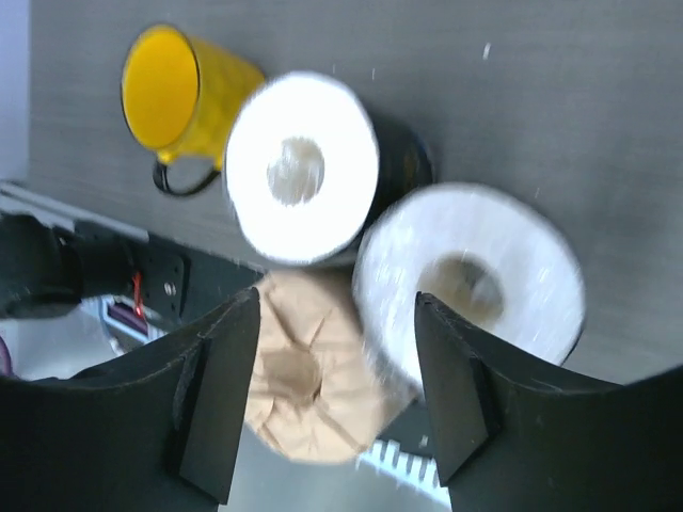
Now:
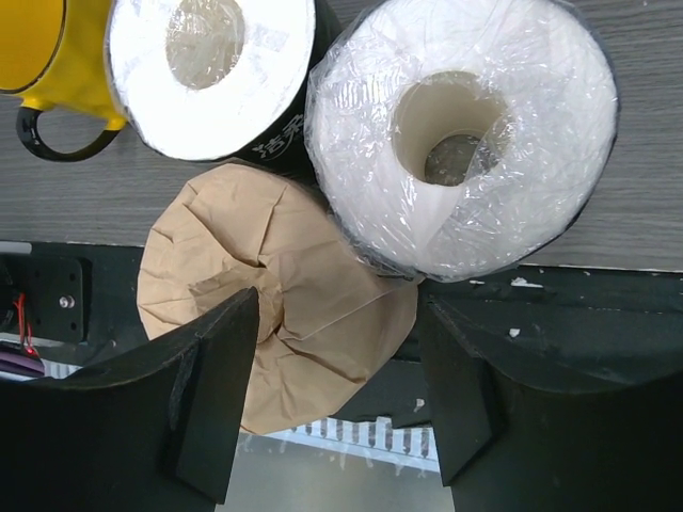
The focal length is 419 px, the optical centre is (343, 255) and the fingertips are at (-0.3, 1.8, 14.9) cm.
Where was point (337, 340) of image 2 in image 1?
[354, 416]
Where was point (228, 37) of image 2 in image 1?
[312, 174]
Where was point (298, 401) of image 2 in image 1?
[321, 450]
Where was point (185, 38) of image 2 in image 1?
[281, 164]
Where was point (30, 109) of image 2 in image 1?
[163, 165]
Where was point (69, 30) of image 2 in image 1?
[199, 114]
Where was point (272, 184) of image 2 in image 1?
[325, 301]
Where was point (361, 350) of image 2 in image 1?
[369, 427]
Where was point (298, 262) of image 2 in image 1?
[335, 360]
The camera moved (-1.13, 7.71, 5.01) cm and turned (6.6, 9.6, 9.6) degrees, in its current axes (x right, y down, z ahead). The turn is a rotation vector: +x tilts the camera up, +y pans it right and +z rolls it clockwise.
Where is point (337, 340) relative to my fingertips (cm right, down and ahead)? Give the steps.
Match in image 1: (354, 416)
Lens distortion: small
Corrected for the turn = (354, 416) rotated by (-6.6, -9.6, -9.6) degrees = (315, 477)
Shift in y = 477 − 340 = 137 px
Pixels from centre = 477 − 255 = 222 px
Depth = (focal length × move down − pixels from centre × move ahead) ÷ shift = (419 × 7.71 − 222 × 5.01) ÷ 137 = (3230.49 − 1112.22) ÷ 137 = 2118.27 ÷ 137 = 15.5 cm
Right of the camera = (x − centre x) × depth ÷ focal length = (337 − 343) × 15.5 ÷ 419 = -0.2 cm
Down from the camera = (y − centre y) × depth ÷ focal length = (340 − 255) × 15.5 ÷ 419 = 3.1 cm
From the fingertips = (right, down, depth) − fingertips = (-0.2, 3.1, 15.5) − (-0.3, 1.8, 14.9) = (0.1, 1.3, 0.6) cm
If I closed now, would that point be between the fingertips? maybe
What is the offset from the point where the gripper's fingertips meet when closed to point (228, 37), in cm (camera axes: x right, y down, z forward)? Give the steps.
Match in image 1: (312, 174)
Lens distortion: small
Corrected for the turn = (312, 174) rotated by (-6.6, -9.6, -9.6) degrees = (232, 234)
Shift in y = 234 − 37 = 197 px
Pixels from centre = 234 − 255 = -21 px
Depth = (focal length × move down − pixels from centre × move ahead) ÷ shift = (419 × 7.71 − (-21) × 5.01) ÷ 197 = (3230.49 − (-105.21)) ÷ 197 = 3335.7 ÷ 197 = 16.9 cm
Right of the camera = (x − centre x) × depth ÷ focal length = (228 − 343) × 16.9 ÷ 419 = -4.6 cm
Down from the camera = (y − centre y) × depth ÷ focal length = (37 − 255) × 16.9 ÷ 419 = -8.8 cm
From the fingertips = (right, down, depth) − fingertips = (-4.6, -8.8, 16.9) − (-0.3, 1.8, 14.9) = (-4.3, -10.6, 2.0) cm
If I closed now, would that point be between the fingertips? no
